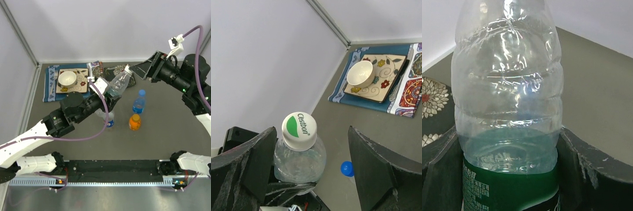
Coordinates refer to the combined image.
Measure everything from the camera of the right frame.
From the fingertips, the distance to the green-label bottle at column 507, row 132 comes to 5.7 centimeters.
